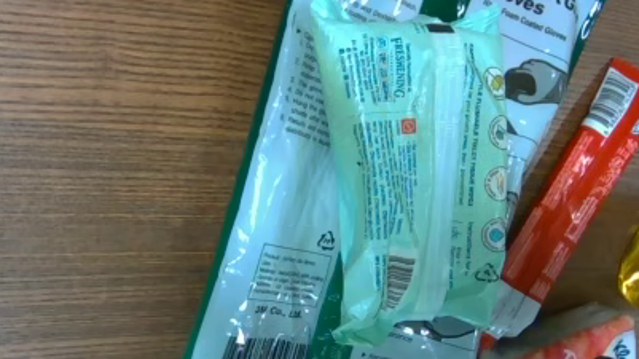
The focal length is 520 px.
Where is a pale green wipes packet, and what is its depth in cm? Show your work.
Location: (410, 72)
Opposite edges: (406, 22), (426, 320)
Apparent span = sqrt((426 - 406)^2 + (320 - 22)^2) = 299 px
Actual span: about 11.1 cm
Distance from the camera = focal length * actual span / apparent span = 520 * 11.1 / 299 = 19.3 cm
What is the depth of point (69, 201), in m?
0.191
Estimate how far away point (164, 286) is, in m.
0.206
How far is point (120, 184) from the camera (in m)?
0.195
